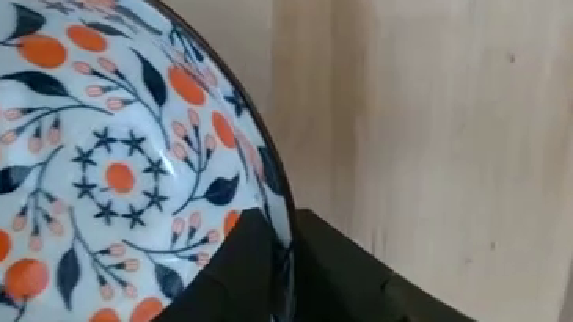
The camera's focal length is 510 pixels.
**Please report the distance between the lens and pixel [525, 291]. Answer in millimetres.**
164 mm.

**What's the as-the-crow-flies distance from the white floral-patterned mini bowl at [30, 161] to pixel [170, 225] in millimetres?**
47 mm.

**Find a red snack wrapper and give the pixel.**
I don't see any red snack wrapper in this image.

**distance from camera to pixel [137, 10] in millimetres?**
97 mm.

